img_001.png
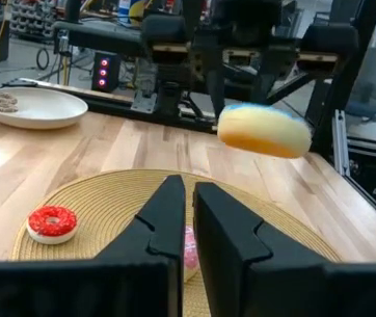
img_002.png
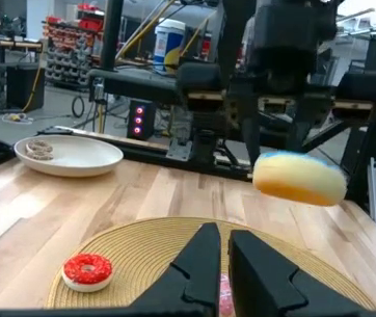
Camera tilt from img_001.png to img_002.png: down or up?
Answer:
Up
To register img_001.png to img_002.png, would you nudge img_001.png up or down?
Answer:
Down
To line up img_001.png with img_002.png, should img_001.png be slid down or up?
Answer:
Down
